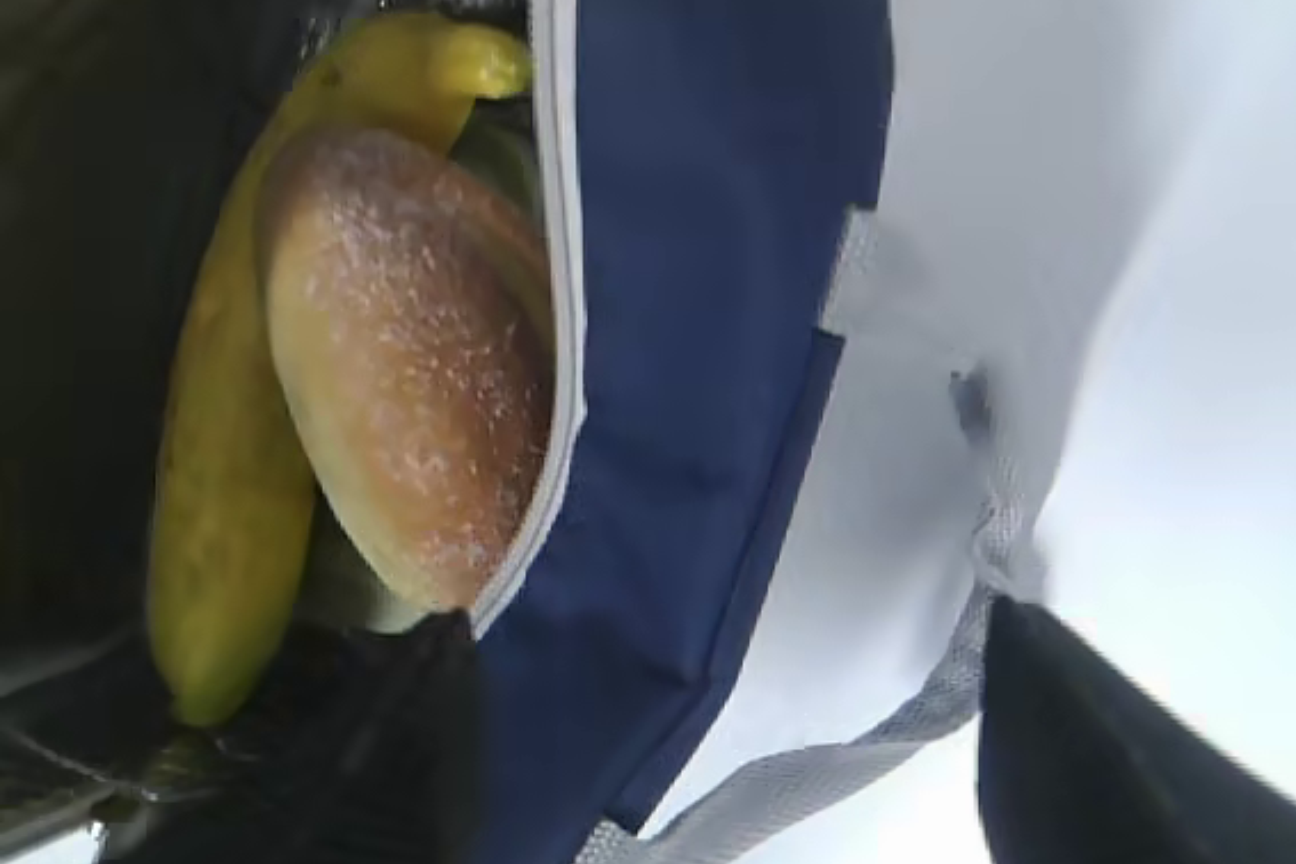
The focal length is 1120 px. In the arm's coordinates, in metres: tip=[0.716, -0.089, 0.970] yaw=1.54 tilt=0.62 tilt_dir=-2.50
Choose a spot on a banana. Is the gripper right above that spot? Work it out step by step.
Banana: pixel (403, 72)
Going straight down, the gripper lands at: (1000, 581)
Gap right in the picture ≈ -0.113 m
Gap up in the picture ≈ 0.115 m
Picture right, in the arm's axes = (cos(yaw), sin(yaw)) = (cos(1.54), sin(1.54)) = (0.031, 1.000)
Picture up, in the arm's axes = (-sin(yaw), cos(yaw)) = (-1.000, 0.031)
Move = gap right × picture right + gap up × picture up = -0.113 × (0.031, 1.000) + 0.115 × (-1.000, 0.031) = (-0.119, -0.109) m
New position = tip + move = (0.716, -0.089) + (-0.119, -0.109) = (0.597, -0.198) m
Length of the move = √((-0.119)² + (-0.109)²) = 0.161 m
Lined up (within 0.02 m)? 0.161 ≥ 0.02, so no
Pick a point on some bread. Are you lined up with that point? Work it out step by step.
Bread: pixel (403, 277)
Going straight down, the gripper lands at: (1000, 581)
Gap right in the picture ≈ -0.094 m
Gap up in the picture ≈ 0.064 m
Picture right, in the arm's axes = (cos(yaw), sin(yaw)) = (cos(1.54), sin(1.54)) = (0.031, 1.000)
Picture up, in the arm's axes = (-sin(yaw), cos(yaw)) = (-1.000, 0.031)
Move = gap right × picture right + gap up × picture up = -0.094 × (0.031, 1.000) + 0.064 × (-1.000, 0.031) = (-0.067, -0.092) m
New position = tip + move = (0.716, -0.089) + (-0.067, -0.092) = (0.649, -0.181) m
Length of the move = √((-0.067)² + (-0.092)²) = 0.114 m
Lined up (within 0.02 m)? 0.114 ≥ 0.02, so no
